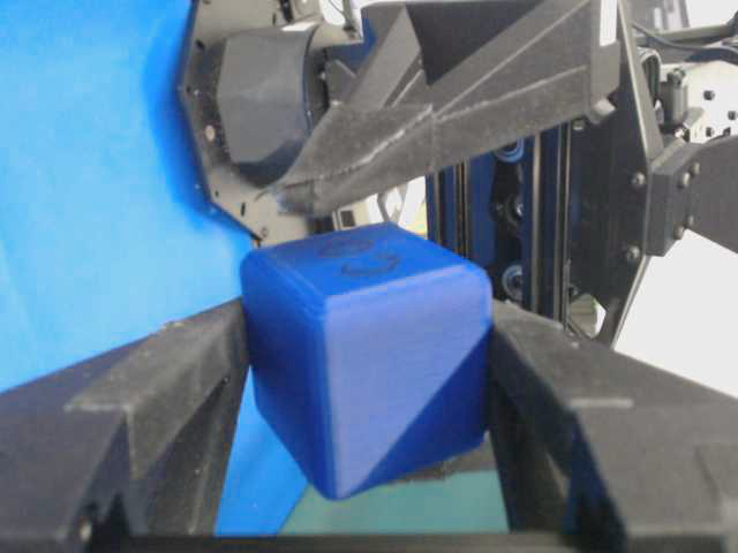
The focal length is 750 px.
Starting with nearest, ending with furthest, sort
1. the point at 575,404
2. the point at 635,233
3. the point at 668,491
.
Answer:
the point at 668,491
the point at 575,404
the point at 635,233

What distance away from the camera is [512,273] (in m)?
0.200

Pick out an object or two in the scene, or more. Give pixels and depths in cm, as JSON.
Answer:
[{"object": "block", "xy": [367, 363], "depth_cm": 13.0}]

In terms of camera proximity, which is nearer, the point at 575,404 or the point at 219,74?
the point at 575,404

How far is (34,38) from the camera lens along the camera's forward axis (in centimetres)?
41.3

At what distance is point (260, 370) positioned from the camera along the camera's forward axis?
155mm

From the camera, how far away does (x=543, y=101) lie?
0.526 feet

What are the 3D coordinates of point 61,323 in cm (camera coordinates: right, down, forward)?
(-17.6, 2.1, 43.5)

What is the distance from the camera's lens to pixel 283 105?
54.1 cm

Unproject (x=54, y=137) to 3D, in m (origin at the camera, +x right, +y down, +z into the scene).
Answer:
(-0.178, -0.086, 0.430)

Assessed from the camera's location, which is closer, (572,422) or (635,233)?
(572,422)

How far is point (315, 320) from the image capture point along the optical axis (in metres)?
0.124

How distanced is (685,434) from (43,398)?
0.260 ft

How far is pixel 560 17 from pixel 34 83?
0.344 metres

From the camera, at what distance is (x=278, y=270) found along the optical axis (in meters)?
0.140

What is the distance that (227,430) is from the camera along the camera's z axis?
14.3 cm

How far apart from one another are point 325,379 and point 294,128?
0.440 m

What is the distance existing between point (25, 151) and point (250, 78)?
18.6 cm
